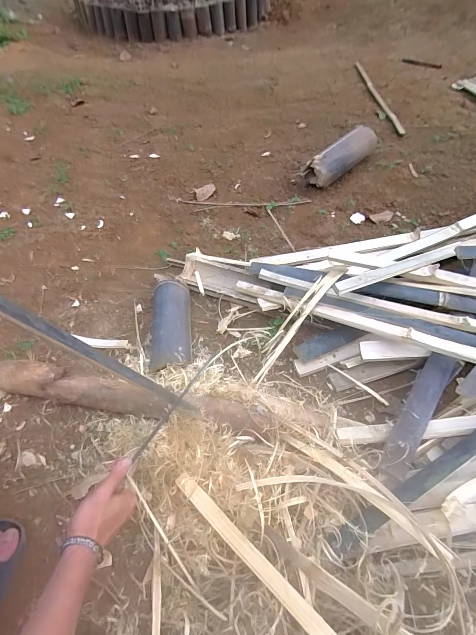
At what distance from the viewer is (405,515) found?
0.464 metres

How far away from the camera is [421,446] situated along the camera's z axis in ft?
1.921

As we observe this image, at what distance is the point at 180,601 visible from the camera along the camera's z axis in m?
0.475

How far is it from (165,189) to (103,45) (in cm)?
166.3

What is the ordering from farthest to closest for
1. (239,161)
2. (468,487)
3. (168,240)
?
(239,161), (168,240), (468,487)

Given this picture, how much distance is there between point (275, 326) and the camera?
78.8 cm

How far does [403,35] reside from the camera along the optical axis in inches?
78.13

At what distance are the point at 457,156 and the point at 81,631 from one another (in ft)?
5.591

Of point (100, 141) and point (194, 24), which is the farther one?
point (194, 24)

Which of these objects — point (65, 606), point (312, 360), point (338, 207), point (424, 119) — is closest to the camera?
point (65, 606)

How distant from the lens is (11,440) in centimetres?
61.8

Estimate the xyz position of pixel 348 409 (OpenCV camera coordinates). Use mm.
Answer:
(230, 192, 668)

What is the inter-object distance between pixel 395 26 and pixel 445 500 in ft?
8.960

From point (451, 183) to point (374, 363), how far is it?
2.859 feet

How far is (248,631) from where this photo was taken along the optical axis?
0.441 metres

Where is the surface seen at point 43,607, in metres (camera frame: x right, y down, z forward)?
(-0.204, 0.303, 0.335)

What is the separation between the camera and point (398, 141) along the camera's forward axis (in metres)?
1.275

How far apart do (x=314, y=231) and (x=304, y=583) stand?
87.3 centimetres

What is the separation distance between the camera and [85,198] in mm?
1111

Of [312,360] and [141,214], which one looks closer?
[312,360]

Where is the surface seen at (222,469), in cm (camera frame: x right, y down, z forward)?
(-2.7, 26.4, 55.8)

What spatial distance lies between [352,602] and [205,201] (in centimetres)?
106.0

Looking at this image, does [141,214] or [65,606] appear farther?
[141,214]
